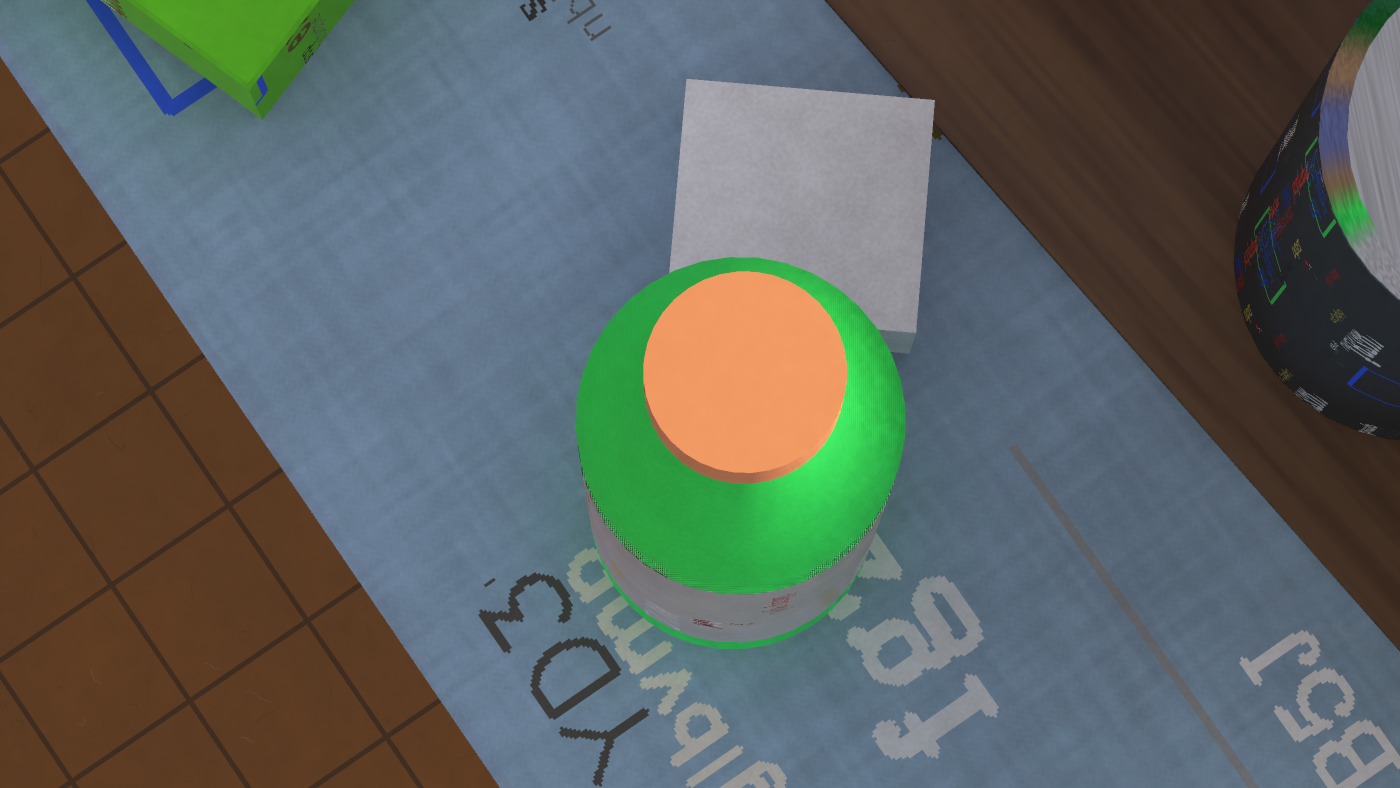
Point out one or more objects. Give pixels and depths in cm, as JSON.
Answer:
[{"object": "block", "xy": [810, 189], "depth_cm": 82.8}]

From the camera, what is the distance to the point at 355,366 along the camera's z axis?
0.848 metres

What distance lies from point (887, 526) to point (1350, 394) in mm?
90

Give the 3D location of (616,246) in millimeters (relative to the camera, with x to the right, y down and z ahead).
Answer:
(-15, -27, 852)

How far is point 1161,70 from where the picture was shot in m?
0.855

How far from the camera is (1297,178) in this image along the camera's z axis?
757 millimetres

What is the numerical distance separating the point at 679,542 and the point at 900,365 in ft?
0.458

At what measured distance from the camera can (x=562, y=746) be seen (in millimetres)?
838

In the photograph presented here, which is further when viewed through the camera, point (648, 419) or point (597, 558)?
point (597, 558)

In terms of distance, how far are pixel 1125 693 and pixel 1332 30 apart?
129 millimetres

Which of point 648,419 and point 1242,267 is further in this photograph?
point 1242,267

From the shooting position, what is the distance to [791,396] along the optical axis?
0.679 meters

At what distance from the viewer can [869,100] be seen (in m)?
0.831

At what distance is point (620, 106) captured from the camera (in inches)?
33.67

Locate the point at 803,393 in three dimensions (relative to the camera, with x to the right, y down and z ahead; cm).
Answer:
(1.5, 0.0, 67.9)

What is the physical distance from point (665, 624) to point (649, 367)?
0.500 ft

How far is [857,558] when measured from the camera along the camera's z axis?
0.779 meters

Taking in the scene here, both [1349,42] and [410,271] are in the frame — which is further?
[410,271]
